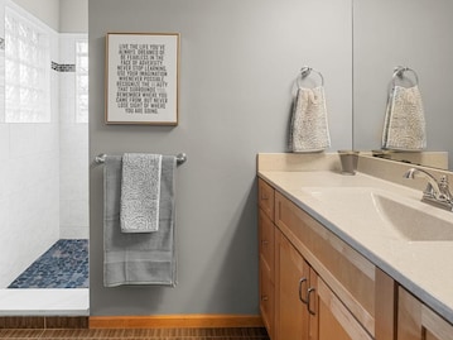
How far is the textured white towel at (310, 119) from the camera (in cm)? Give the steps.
Opposite edges: (307, 87), (310, 152)
True span ≈ 36.8 cm
Span in the image = √((310 − 307)² + (152 − 87)²) = 65 px
Focal length ≈ 340 px
Distance from the camera = focal length × true span ÷ span in the image = 340 × 36.8 ÷ 65 = 192.5 cm
